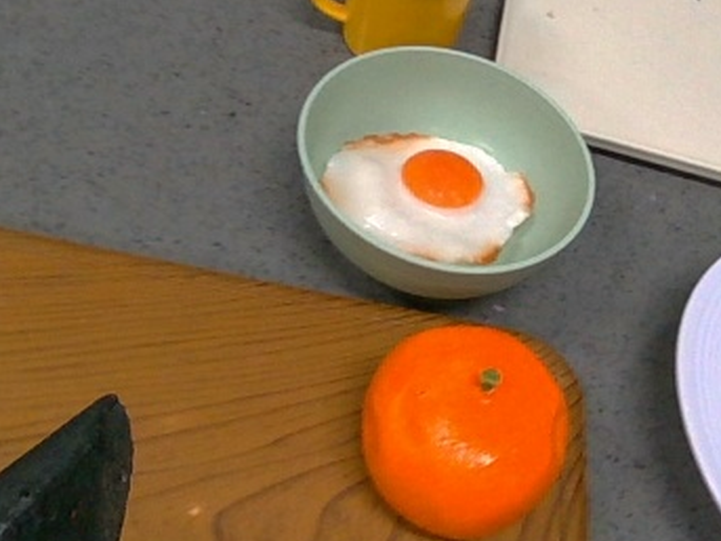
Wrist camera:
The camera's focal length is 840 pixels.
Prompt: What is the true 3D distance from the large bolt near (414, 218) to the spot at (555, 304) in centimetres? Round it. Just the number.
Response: not in view

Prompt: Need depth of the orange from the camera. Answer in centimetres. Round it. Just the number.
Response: 28

